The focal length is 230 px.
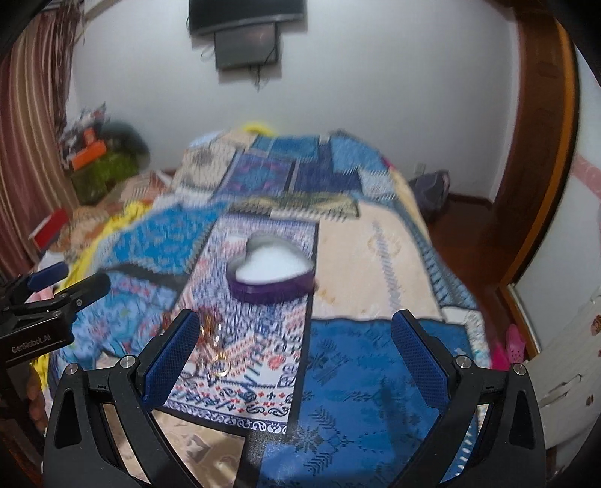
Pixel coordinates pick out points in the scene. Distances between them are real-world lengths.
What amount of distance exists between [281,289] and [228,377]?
0.11 m

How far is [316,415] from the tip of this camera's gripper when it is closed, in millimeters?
83

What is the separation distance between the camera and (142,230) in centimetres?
37.2

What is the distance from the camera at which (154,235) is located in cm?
35.7

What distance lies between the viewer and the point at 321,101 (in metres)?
1.25

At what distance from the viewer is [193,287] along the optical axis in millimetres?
277

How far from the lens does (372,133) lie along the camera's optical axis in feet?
4.46

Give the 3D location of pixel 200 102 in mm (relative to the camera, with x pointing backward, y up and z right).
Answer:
(-1257, 987, -622)

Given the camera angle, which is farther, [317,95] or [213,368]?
[317,95]

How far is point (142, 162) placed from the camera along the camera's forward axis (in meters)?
1.53

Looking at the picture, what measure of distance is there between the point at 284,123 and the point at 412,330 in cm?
153.8

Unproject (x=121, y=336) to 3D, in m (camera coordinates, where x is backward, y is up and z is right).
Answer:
(-0.207, -0.106, -0.205)

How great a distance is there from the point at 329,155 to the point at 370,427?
773 millimetres

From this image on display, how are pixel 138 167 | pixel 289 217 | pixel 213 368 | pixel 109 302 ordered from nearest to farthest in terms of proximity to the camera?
1. pixel 213 368
2. pixel 109 302
3. pixel 289 217
4. pixel 138 167

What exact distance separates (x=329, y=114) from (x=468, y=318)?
1437mm

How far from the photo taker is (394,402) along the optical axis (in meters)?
0.14

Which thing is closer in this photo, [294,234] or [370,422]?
[370,422]

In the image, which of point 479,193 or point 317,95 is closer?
point 317,95

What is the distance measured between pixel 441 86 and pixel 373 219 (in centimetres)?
149.9

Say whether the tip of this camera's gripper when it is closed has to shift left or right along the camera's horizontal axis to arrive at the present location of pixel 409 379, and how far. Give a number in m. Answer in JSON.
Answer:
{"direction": "right", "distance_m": 0.101}

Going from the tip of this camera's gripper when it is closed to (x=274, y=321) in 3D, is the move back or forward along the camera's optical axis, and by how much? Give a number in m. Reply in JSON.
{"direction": "forward", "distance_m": 0.099}

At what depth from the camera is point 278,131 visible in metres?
1.40

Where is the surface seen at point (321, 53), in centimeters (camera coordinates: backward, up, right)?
(-103.1, 118.3, 17.4)

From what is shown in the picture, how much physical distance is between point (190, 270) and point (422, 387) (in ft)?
0.99

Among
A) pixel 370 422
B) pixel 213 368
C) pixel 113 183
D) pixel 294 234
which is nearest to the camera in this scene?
pixel 370 422

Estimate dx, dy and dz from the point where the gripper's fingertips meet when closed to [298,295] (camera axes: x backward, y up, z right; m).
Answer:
(-0.132, -0.018, 0.005)

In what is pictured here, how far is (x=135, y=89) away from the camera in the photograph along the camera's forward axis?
1126mm
